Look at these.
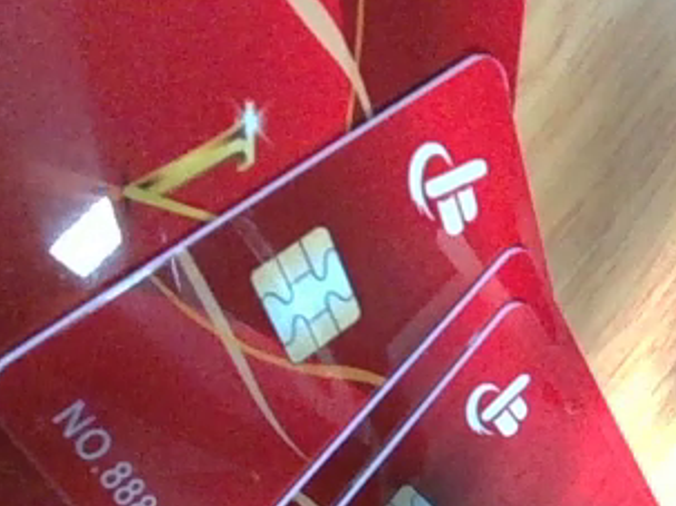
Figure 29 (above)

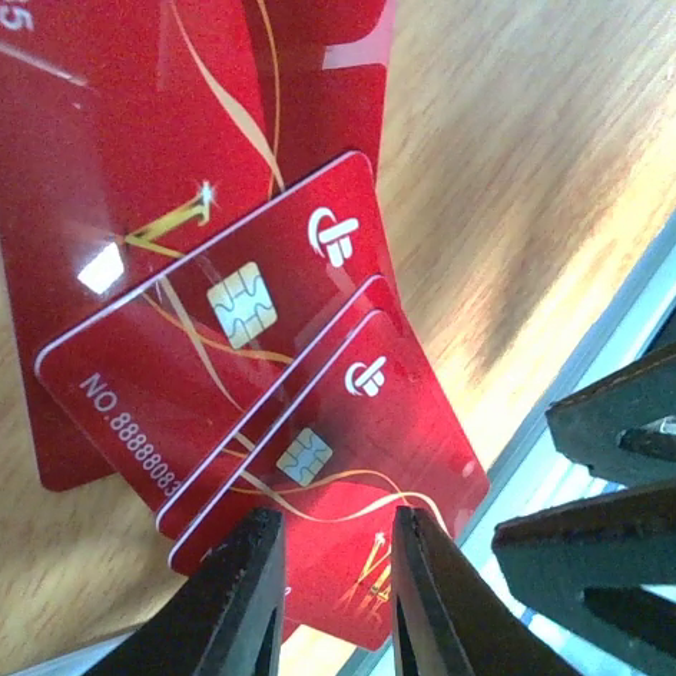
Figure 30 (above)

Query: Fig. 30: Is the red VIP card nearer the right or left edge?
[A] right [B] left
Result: B
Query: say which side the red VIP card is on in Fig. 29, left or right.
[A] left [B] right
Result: A
